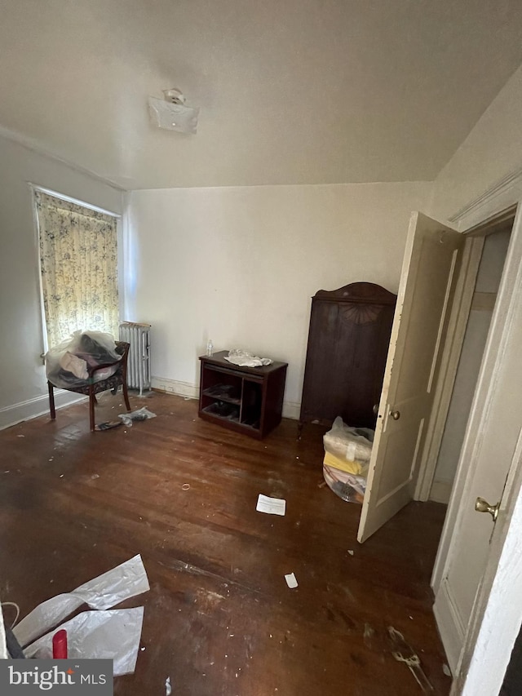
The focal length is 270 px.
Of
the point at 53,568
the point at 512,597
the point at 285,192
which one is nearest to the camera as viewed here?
the point at 512,597

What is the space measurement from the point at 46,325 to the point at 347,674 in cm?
352

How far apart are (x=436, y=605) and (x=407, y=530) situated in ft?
1.61

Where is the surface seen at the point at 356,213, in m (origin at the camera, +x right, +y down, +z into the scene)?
(0.98, -1.37, 2.79)

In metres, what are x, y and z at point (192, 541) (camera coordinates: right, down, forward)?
(-0.40, 1.13, 1.60)

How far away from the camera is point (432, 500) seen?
6.79 ft

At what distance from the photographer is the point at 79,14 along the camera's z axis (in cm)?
122

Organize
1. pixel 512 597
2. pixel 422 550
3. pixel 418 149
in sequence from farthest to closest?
pixel 418 149 > pixel 422 550 > pixel 512 597

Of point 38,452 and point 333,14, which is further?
point 38,452

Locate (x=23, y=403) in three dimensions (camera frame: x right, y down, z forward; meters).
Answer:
(-2.40, 0.56, 2.76)

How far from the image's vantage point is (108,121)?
204cm

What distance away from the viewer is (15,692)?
26.0 inches

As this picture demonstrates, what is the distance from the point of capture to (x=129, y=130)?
214 centimetres

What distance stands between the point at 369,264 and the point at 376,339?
0.84 meters

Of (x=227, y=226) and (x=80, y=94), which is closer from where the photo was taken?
(x=80, y=94)

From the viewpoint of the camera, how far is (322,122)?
1.85m

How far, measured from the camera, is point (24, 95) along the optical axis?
71.7 inches

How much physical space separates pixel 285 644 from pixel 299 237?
3.08 meters

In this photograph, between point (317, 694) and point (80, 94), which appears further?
point (80, 94)

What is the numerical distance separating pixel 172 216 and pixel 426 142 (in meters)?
2.73

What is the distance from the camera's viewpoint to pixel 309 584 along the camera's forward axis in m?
1.41

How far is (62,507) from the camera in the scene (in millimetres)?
1774

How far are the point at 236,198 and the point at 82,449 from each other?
2.98 metres
